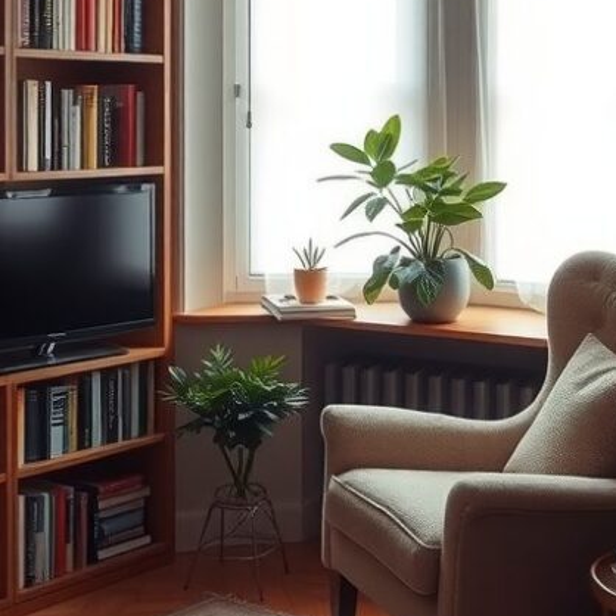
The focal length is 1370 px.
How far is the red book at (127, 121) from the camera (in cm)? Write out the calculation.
Endpoints: (127, 84), (126, 168)
Physical size ≈ 24.9 cm
Size in pixels = √((127 - 126)² + (168 - 84)²) = 84 px
Depth = focal length · physical size / size in pixels = 1370 · 24.9 / 84 = 406.1 cm
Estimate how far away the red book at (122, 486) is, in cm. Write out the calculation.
Endpoints: (91, 489), (145, 481)
Physical size ≈ 16.2 cm
Size in pixels = √((145 - 91)² + (489 - 481)²) = 55 px
Depth = focal length · physical size / size in pixels = 1370 · 16.2 / 55 = 403.5 cm
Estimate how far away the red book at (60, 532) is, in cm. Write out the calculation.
Endpoints: (60, 487), (60, 577)
Physical size ≈ 25.1 cm
Size in pixels = 577 - 487 = 90 px
Depth = focal length · physical size / size in pixels = 1370 · 25.1 / 90 = 382.1 cm
